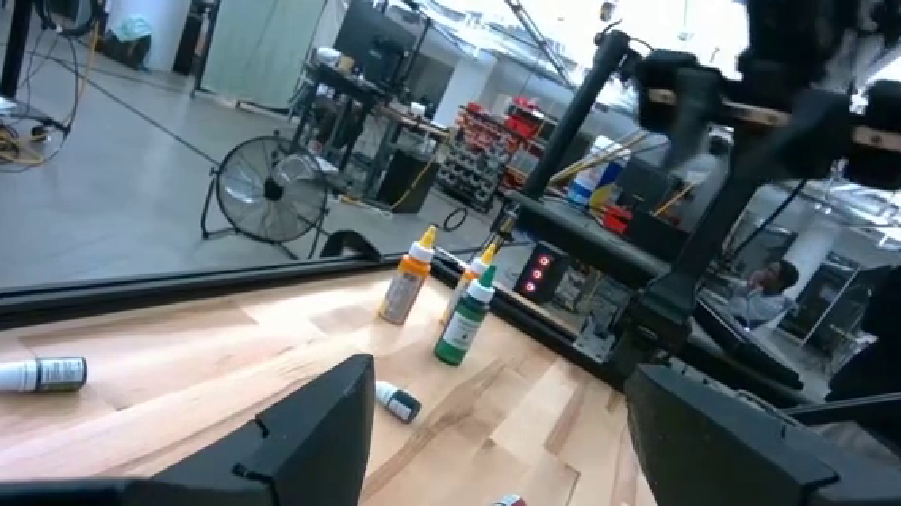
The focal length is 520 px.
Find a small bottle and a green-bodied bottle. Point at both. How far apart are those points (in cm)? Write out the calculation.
Small bottle: at (37, 375), depth ≈ 29.9 cm
Green-bodied bottle: at (463, 324), depth ≈ 57.2 cm
Offset across the image ≈ 25.3 cm
Depth offset = 57.2 − 29.9 = 27.3 cm
Total distance = √(offset across the image² + depth offset²) = √(25.3² + 27.3²) = 37.2 cm
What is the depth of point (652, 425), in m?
0.10
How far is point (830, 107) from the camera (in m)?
0.31
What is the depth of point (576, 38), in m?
4.36
